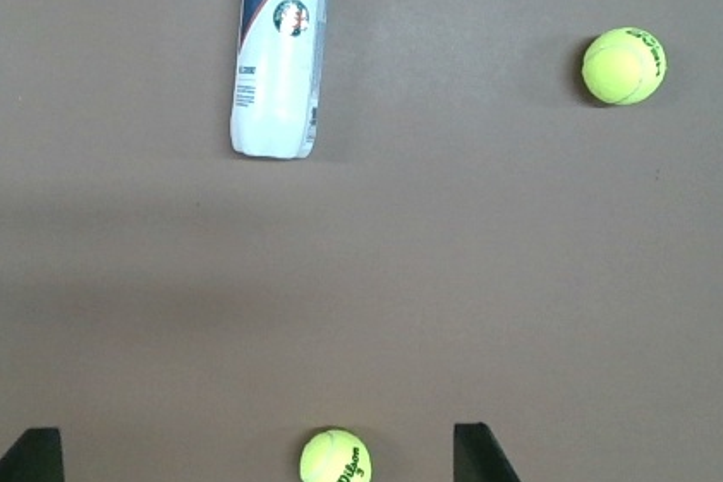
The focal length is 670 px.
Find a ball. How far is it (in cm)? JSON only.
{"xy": [337, 469], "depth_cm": 60.7}
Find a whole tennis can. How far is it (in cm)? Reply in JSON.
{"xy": [285, 30], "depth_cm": 54.3}
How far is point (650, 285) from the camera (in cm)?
64.6
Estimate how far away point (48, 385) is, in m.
0.657
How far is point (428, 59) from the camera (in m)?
0.616
